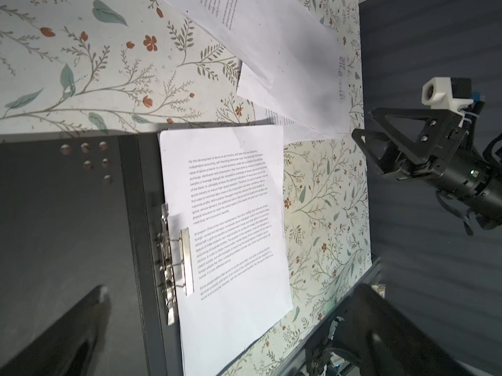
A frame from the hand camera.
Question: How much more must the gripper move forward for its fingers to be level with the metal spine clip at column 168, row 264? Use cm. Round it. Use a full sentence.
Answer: Along the gripper's pointing direction, the metal spine clip at column 168, row 264 lies ahead of the fingertips by 13 centimeters.

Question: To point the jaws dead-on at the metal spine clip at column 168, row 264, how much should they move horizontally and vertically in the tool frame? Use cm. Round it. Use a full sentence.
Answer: To center the metal spine clip at column 168, row 264 on the tool axis, the gripper moves 7 centimeters left and 13 centimeters down.

